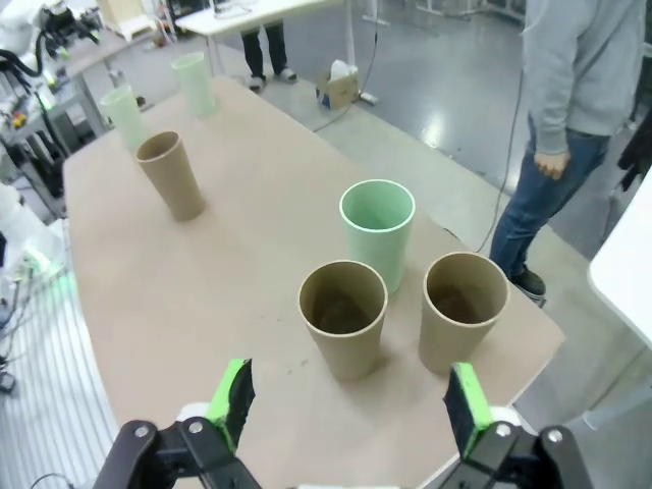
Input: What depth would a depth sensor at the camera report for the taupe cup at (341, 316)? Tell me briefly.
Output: 0.430 metres.
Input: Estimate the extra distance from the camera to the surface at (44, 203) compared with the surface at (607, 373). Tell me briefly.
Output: by 0.866 metres
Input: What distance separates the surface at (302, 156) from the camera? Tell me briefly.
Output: 0.758 metres or so.
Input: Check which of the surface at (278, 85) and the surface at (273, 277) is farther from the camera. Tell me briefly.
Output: The surface at (278, 85) sits farther back.
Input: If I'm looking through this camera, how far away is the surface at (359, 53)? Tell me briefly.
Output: 3.229 metres or so.
